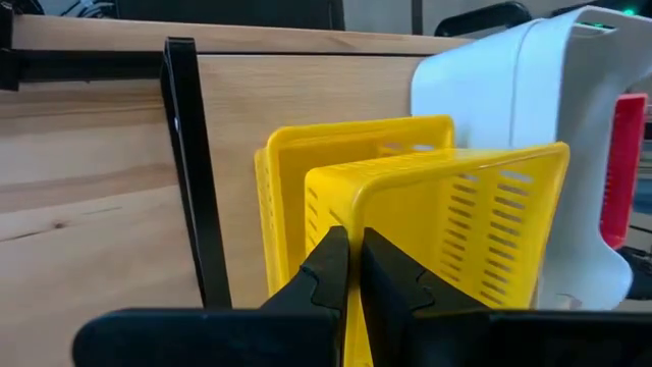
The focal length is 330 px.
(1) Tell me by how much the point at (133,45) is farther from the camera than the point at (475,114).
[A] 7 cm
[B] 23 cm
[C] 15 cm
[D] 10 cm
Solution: A
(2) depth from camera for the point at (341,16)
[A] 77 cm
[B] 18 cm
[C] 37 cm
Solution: A
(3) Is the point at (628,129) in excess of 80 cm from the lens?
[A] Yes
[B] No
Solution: B
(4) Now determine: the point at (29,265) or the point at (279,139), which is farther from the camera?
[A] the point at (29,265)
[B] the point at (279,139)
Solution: A
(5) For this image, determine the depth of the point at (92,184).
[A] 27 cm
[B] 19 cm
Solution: A
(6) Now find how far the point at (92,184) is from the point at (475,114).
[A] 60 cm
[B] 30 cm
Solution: B
